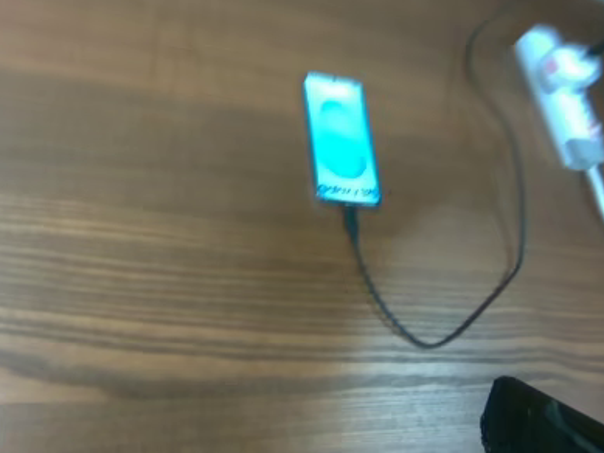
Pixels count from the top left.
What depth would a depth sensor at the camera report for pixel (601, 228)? About 65.1 cm.
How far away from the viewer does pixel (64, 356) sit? About 33.7 cm.
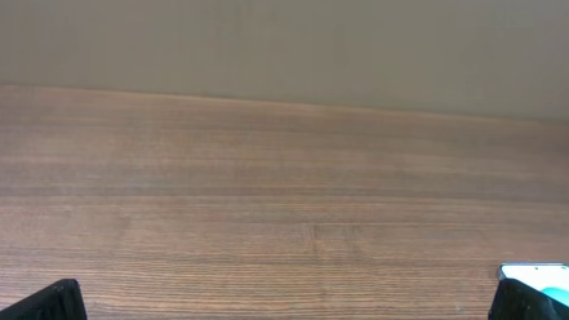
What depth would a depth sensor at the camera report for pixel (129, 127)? About 50.9 cm.
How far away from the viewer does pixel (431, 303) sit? About 32.0 cm.
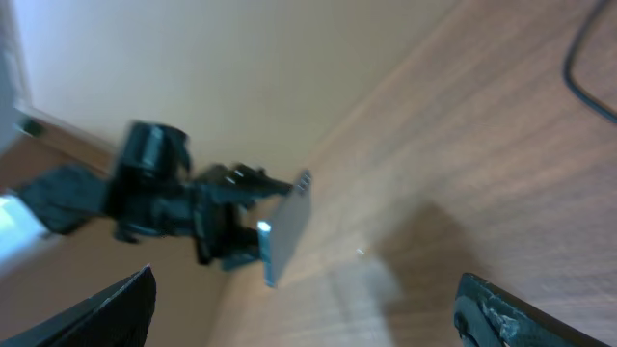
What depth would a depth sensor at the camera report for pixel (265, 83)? About 70.2 cm.
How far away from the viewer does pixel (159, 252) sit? About 89.6 cm.
